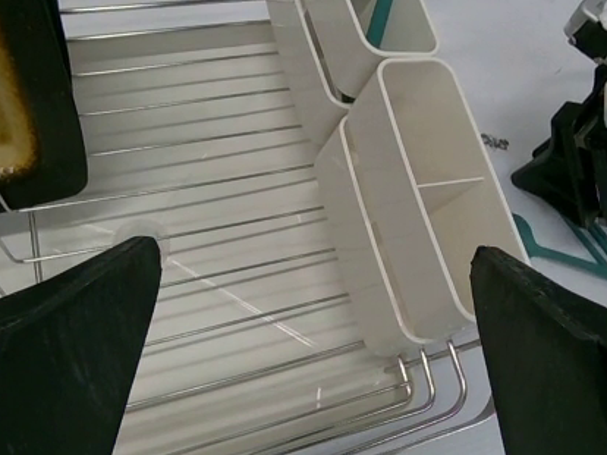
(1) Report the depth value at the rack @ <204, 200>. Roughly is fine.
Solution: 16 in
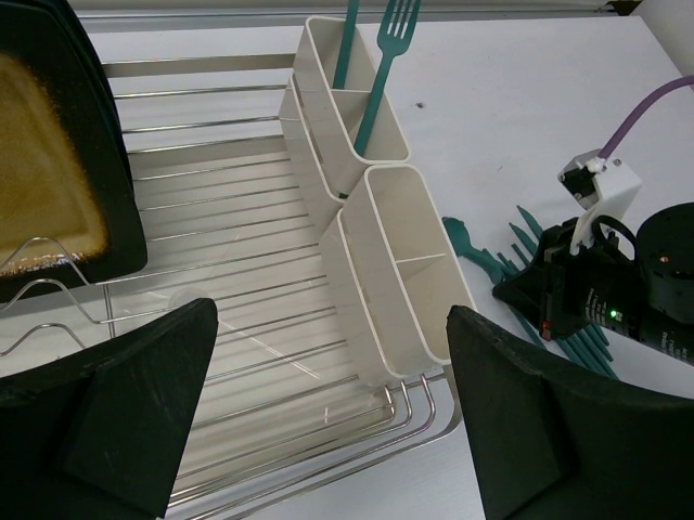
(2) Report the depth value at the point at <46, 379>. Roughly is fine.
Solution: 3 in
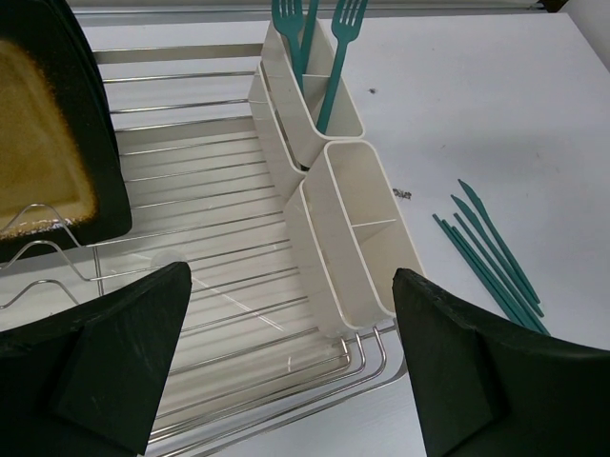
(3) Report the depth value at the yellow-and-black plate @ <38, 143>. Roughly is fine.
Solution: 9 in
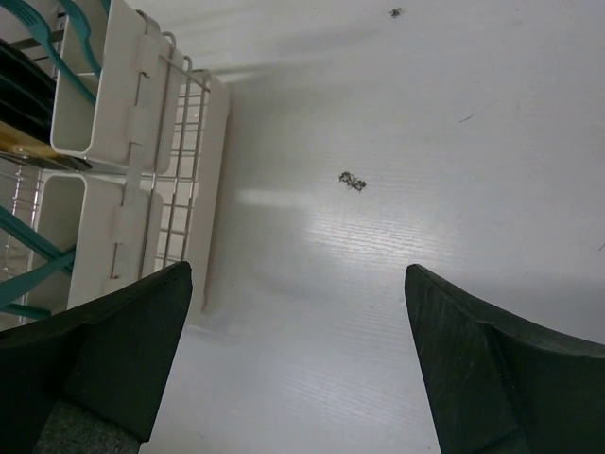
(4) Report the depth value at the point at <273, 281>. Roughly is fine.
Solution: 16 in
